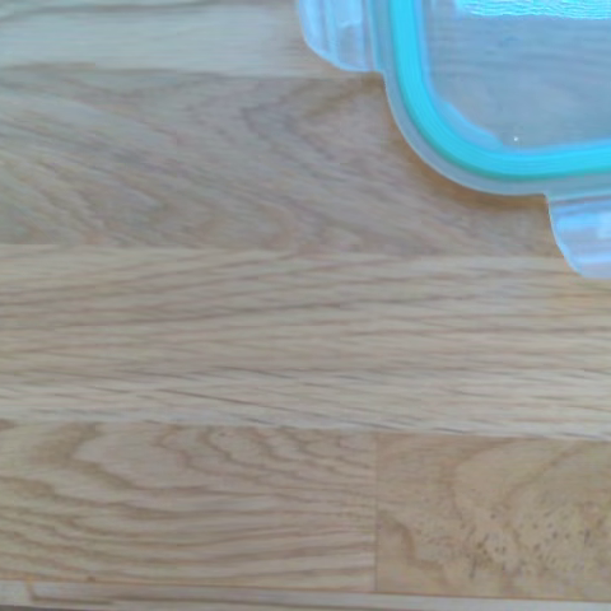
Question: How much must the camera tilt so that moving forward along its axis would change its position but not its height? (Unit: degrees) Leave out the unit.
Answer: 87

